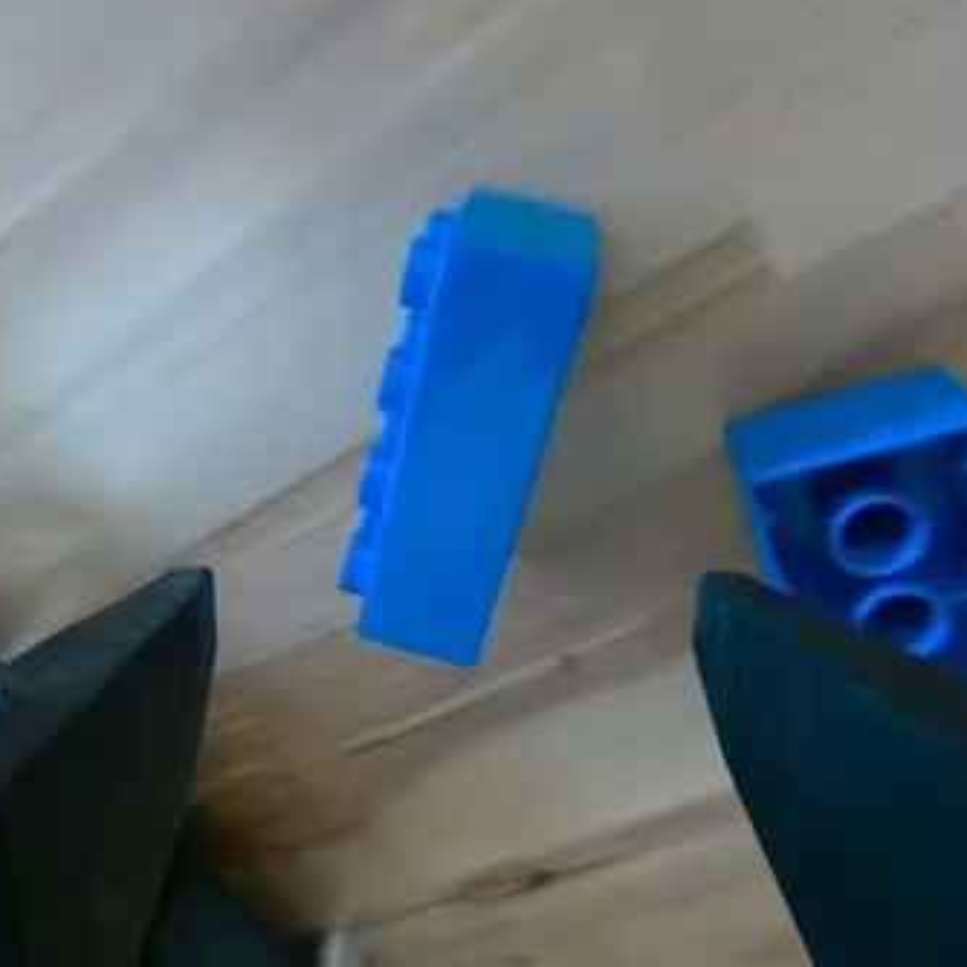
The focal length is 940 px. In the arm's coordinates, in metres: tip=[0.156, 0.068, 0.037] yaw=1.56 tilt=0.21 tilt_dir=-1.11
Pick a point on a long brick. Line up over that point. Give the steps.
Long brick: at (470, 424)
Going straight down, the gripper lands at: (491, 530)
Gap right in the image ≈ -0.004 m
Gap up in the image ≈ 0.016 m
Image right, in the arm's axes = (cos(yaw), sin(yaw)) = (cos(1.56), sin(1.56)) = (0.011, 1.000)
Image up, in the arm's axes = (-sin(yaw), cos(yaw)) = (-1.000, 0.011)
Move = gap right * image right + gap up * image up = -0.004 * (0.011, 1.000) + 0.016 * (-1.000, 0.011) = (-0.016, -0.004) m
Target = tip + move = (0.156, 0.068) + (-0.016, -0.004) = (0.140, 0.064) m
Distance to move = sqrt((-0.016)^2 + (-0.004)^2) = 0.016 m
Already lined up (within 0.02 m)? 0.016 < 0.02, so yes
